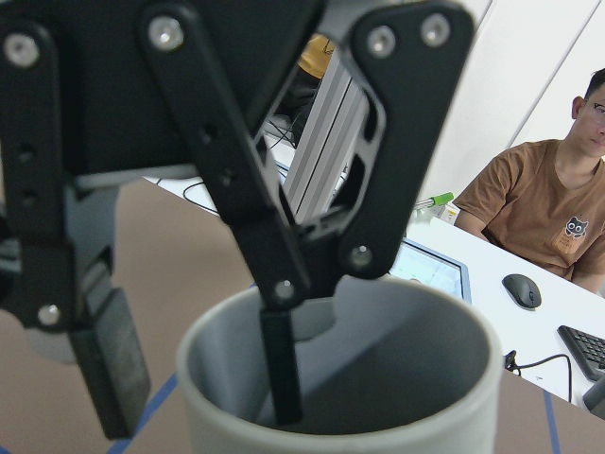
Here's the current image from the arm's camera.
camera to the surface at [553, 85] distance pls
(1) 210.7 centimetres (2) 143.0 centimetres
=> 1
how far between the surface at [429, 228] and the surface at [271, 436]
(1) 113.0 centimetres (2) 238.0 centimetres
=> 1
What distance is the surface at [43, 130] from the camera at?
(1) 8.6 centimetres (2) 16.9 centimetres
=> 1
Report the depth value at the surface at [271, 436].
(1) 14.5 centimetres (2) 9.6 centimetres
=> 2
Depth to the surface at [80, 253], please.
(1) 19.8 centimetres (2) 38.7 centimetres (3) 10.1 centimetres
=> 3
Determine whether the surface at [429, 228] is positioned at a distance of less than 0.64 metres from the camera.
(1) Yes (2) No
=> 2
